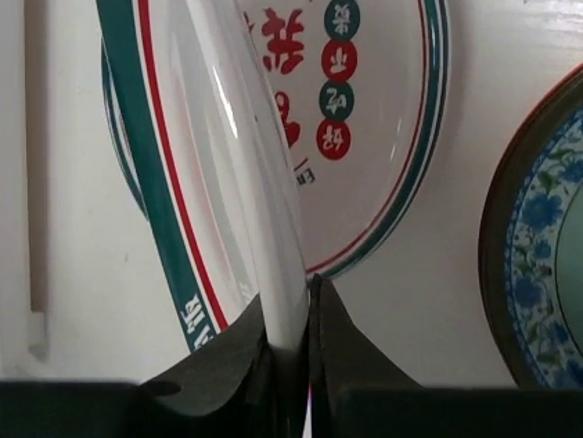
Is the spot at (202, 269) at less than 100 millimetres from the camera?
No
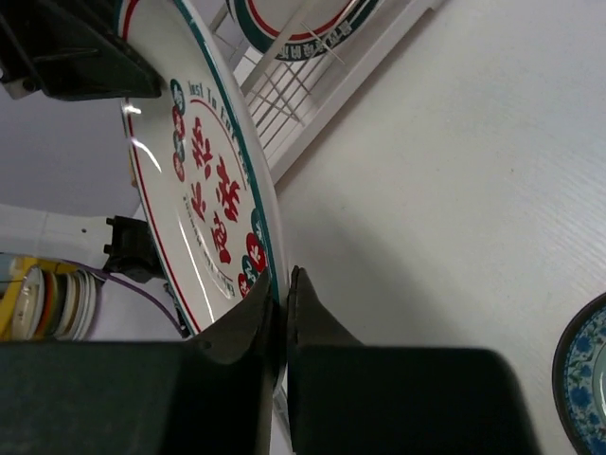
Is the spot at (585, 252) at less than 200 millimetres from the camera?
No
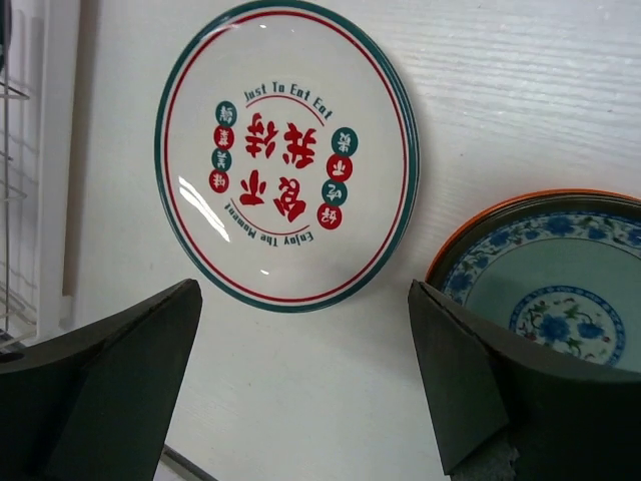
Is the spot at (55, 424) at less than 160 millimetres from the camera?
Yes
